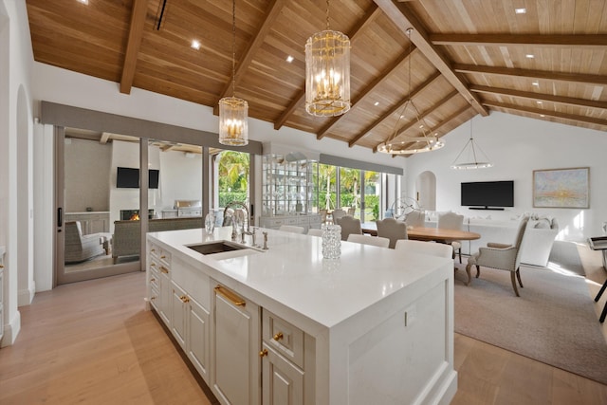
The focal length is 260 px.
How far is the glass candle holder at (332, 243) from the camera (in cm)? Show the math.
Endpoints: (331, 224), (331, 259)
Real size ~ 23.3 cm
Size in pixels = 259 - 224 = 35 px
Depth = focal length * real size / size in pixels = 260 * 23.3 / 35 = 173.1 cm
